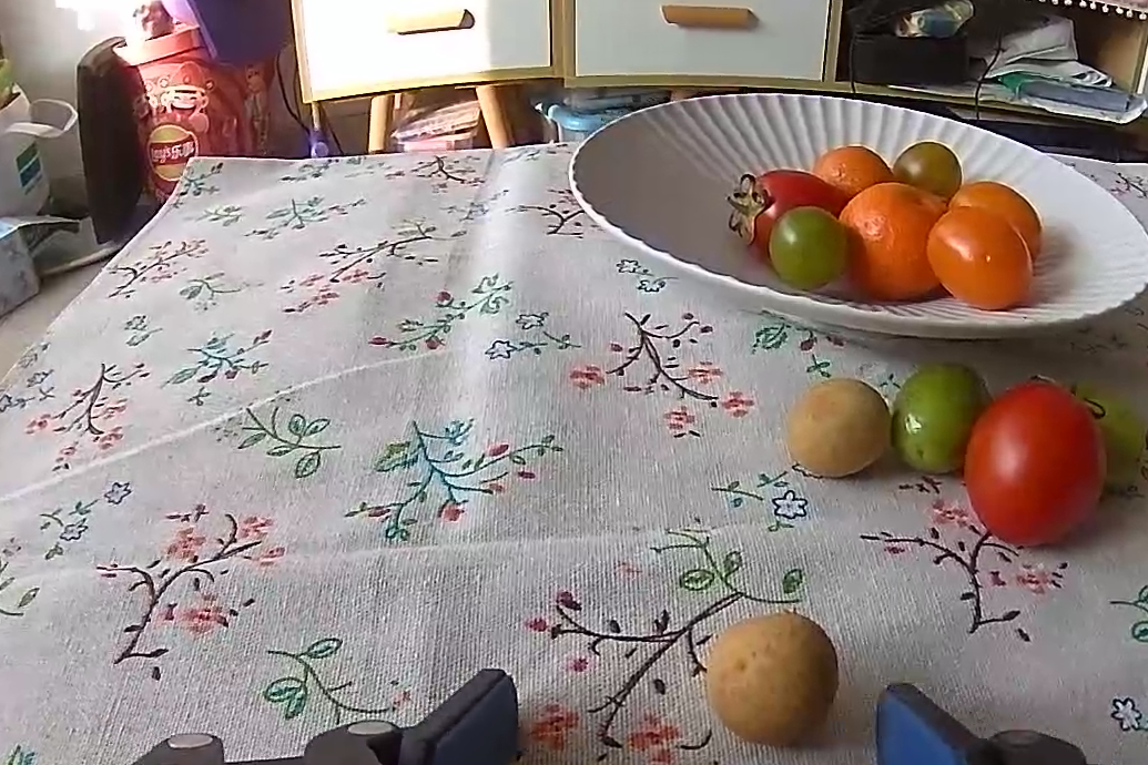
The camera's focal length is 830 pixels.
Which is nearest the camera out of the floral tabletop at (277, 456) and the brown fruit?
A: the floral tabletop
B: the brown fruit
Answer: B
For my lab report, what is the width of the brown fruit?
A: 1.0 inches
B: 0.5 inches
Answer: A
